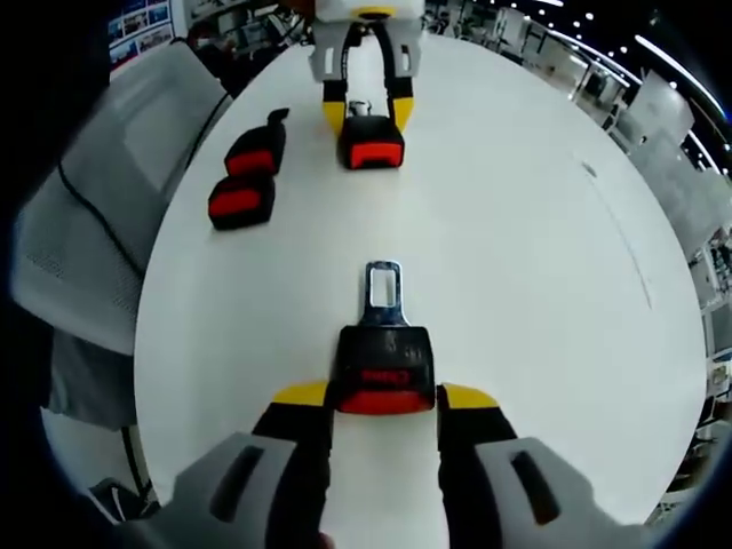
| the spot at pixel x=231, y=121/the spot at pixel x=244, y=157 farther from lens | The spot at pixel x=231, y=121 |
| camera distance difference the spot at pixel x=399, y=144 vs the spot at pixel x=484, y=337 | 4 cm |
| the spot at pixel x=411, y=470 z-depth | 11 cm |
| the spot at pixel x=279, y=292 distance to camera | 15 cm |
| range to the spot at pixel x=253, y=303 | 15 cm |
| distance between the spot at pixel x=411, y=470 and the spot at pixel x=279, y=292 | 14 cm |
